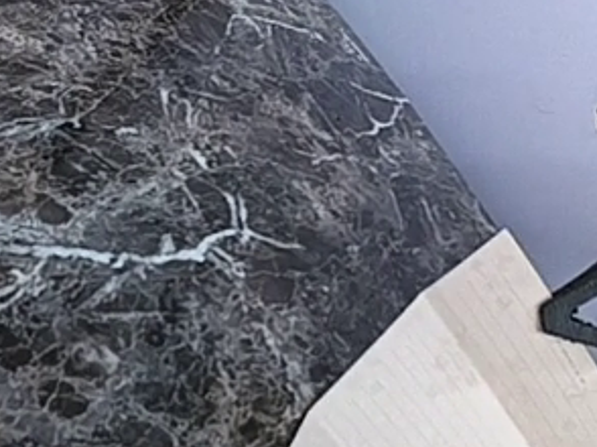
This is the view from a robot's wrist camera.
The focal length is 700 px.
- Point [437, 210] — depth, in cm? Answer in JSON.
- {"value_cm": 59.2}
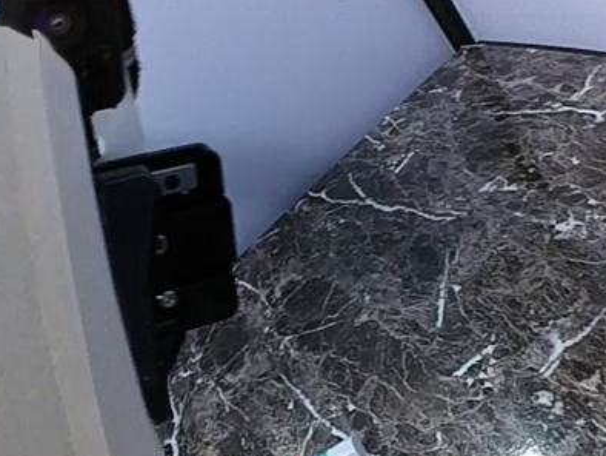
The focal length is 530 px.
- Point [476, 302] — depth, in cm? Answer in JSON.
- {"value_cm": 42.8}
